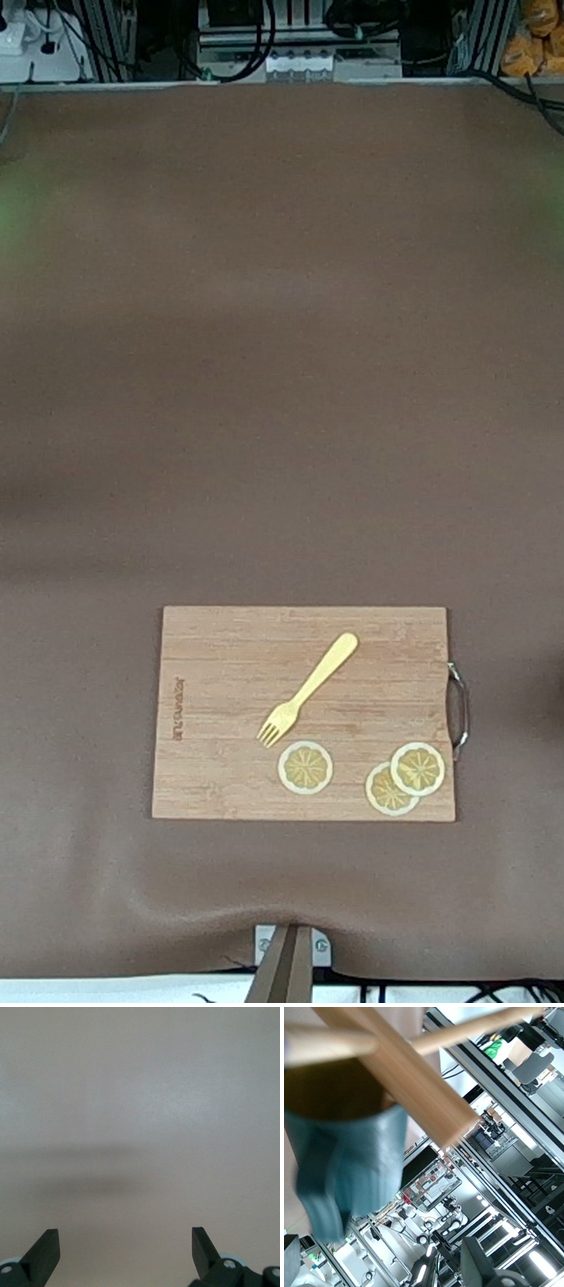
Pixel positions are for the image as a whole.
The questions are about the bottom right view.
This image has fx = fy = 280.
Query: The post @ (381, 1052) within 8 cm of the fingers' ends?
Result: No
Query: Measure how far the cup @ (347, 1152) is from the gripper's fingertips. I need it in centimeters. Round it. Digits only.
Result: 6
